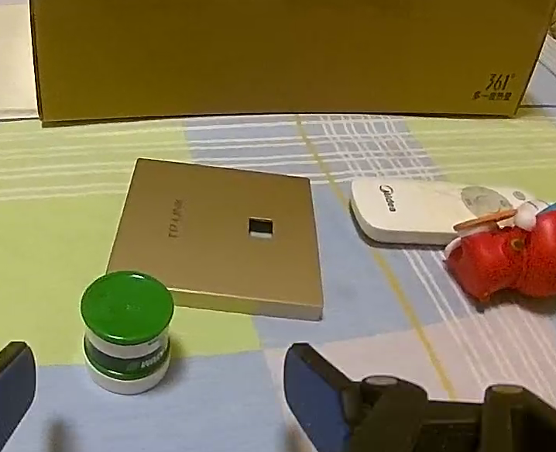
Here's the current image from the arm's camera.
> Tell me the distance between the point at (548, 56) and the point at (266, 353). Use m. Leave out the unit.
0.469
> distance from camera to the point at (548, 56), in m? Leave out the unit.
0.523
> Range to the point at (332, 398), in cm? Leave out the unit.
11.2
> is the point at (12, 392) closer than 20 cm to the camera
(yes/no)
Yes.
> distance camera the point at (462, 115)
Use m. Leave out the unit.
0.391
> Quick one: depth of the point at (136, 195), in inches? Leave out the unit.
10.1
